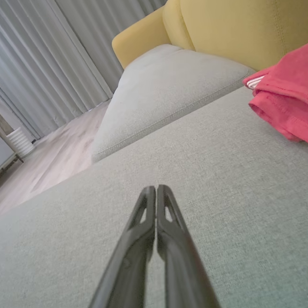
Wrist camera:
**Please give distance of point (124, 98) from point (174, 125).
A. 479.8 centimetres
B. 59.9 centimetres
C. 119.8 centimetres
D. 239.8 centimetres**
B. 59.9 centimetres

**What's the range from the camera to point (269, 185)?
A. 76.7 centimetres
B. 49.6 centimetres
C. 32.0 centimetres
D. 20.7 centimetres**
D. 20.7 centimetres

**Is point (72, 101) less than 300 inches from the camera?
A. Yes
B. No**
A. Yes

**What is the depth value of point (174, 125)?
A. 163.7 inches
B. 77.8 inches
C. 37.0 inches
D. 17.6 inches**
D. 17.6 inches

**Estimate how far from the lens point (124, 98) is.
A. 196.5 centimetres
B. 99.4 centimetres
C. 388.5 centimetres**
B. 99.4 centimetres

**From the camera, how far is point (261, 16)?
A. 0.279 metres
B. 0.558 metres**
B. 0.558 metres

